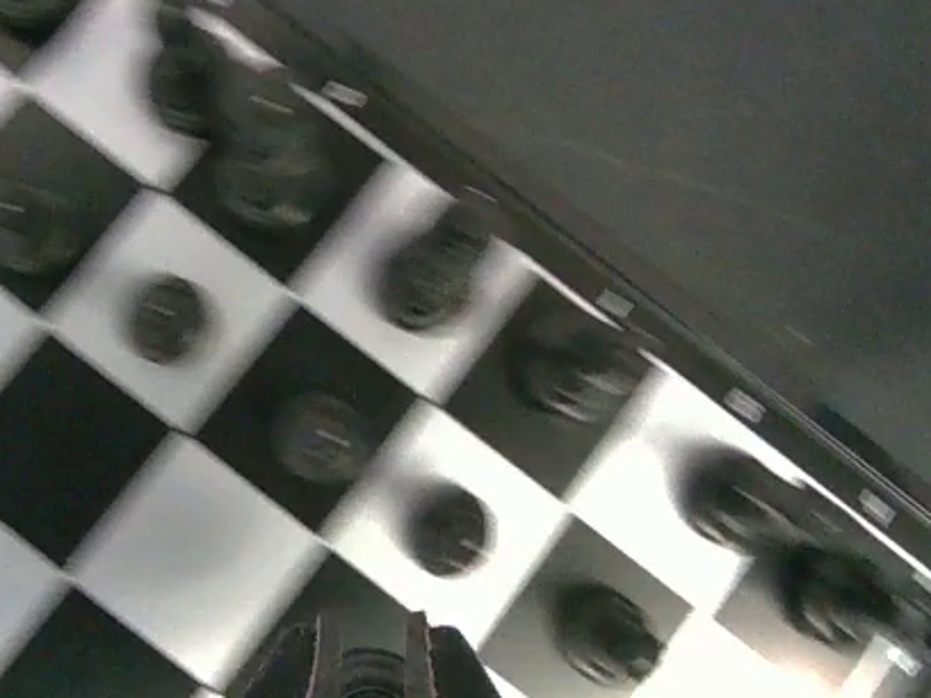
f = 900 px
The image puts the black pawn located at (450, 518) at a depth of 15.6 cm.
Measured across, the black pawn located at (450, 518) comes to 1.5 cm.
